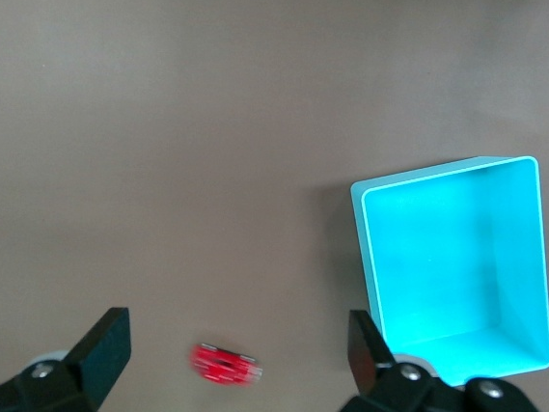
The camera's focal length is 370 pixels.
Question: The toy — real length in centimeters?
Answer: 12.8 centimetres

Question: How distant is the box seen at (444, 174) from the toy seen at (226, 365) in centimeters?
Answer: 47.0 centimetres

